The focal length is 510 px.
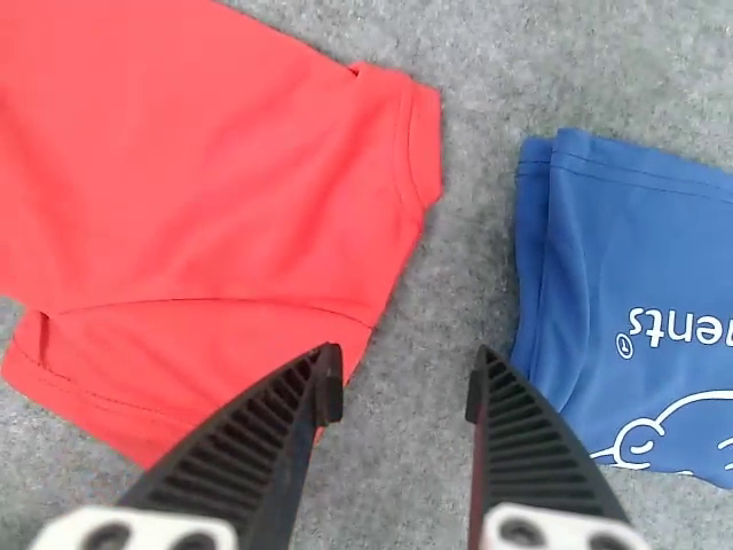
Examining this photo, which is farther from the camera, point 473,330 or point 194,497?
point 473,330

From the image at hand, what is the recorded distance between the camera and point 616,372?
25.0 cm

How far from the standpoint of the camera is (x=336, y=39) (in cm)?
24.2

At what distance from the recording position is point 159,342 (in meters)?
0.240

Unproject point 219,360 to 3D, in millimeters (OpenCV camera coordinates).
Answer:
(-76, 40, 246)

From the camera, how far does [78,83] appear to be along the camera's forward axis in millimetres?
223

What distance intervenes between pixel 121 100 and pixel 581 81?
0.221m

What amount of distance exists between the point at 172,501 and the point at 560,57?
26.3 cm

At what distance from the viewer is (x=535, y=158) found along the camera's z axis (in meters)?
0.256

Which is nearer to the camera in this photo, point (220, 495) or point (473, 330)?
point (220, 495)

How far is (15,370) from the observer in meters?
0.230

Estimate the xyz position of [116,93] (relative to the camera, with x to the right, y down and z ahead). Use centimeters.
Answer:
(-11.4, -8.0, 22.6)

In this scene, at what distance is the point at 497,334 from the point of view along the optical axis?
0.271m

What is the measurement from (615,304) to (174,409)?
218 millimetres

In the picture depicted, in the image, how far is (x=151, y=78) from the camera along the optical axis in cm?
22.8

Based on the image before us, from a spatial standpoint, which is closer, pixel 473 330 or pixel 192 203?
pixel 192 203

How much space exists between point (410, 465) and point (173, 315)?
0.141 m

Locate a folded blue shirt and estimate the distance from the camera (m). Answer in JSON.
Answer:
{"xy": [619, 287], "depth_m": 0.253}
